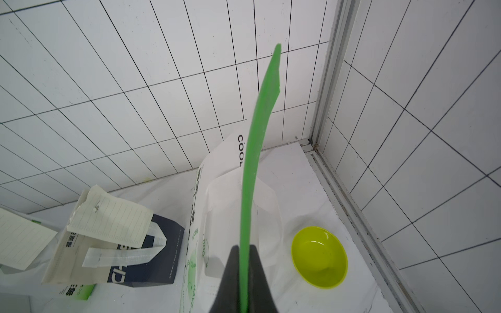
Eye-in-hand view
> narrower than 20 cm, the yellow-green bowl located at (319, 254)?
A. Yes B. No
A.
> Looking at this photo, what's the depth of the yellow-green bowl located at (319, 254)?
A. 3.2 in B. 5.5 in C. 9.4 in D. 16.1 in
D.
